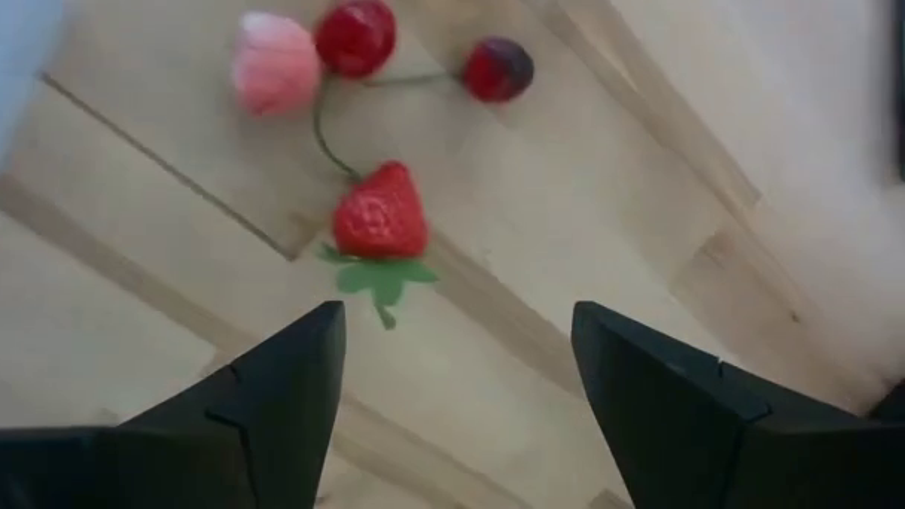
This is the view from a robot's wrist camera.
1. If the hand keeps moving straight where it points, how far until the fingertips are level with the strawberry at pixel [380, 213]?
5.4 cm or so.
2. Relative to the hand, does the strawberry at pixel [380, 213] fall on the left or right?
Looks like left.
